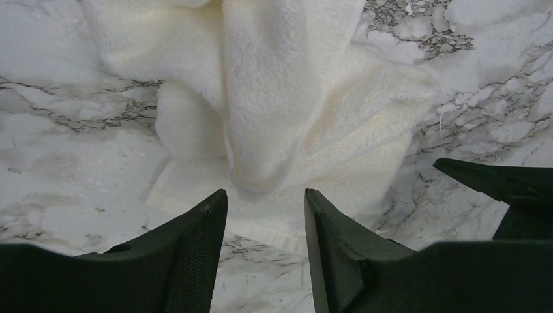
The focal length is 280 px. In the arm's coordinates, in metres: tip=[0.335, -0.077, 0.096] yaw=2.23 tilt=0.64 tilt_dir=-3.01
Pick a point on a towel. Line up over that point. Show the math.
Towel: at (291, 107)
Where the gripper would land: (251, 177)
Offset right in the picture ≈ 0.023 m
Offset up in the picture ≈ 0.041 m
Picture right, in the arm's axes = (cos(yaw), sin(yaw)) = (cos(2.23), sin(2.23)) = (-0.612, 0.790)
Picture up, in the arm's axes = (-sin(yaw), cos(yaw)) = (-0.790, -0.612)
Move = offset right × picture right + offset up × picture up = 0.023 × (-0.612, 0.790) + 0.041 × (-0.790, -0.612) = (-0.046, -0.007) m
New position = tip + move = (0.335, -0.077) + (-0.046, -0.007) = (0.289, -0.084) m
Length of the move = √((-0.046)² + (-0.007)²) = 0.047 m
Lined up before moving (within 0.02 m)? 0.047 ≥ 0.02, so no
